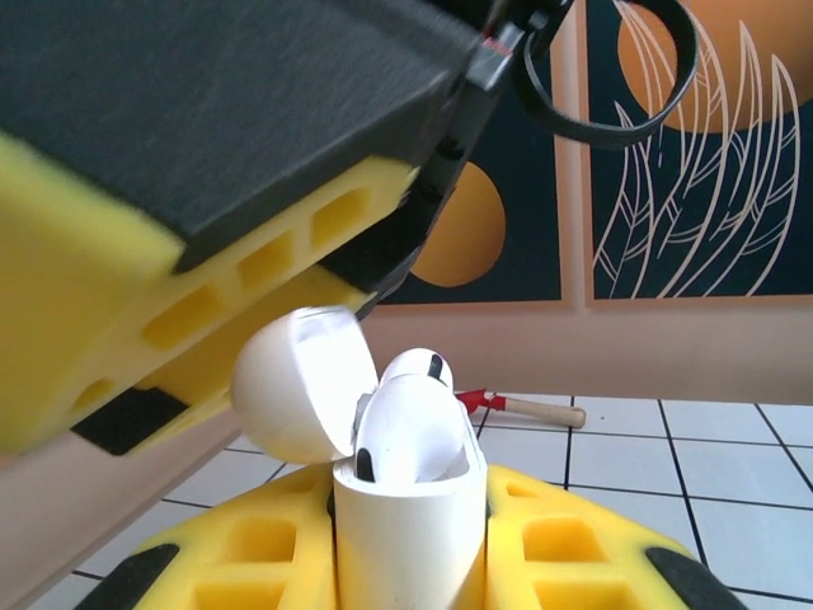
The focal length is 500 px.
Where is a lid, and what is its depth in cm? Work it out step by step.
Pixel: (299, 381)
Edge pixels: (304, 308), (304, 463)
Size in the image = 463 - 308 = 155 px
Real size ≈ 2.3 cm
Depth = focal length × real size / size in the image = 500 × 2.3 / 155 = 7.4 cm
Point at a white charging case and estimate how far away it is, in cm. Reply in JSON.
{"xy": [409, 521], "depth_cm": 6.4}
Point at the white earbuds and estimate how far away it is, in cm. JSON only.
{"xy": [404, 426], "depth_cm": 7.4}
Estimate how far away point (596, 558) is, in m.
0.072
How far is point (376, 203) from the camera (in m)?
0.072
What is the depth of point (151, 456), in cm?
55.1
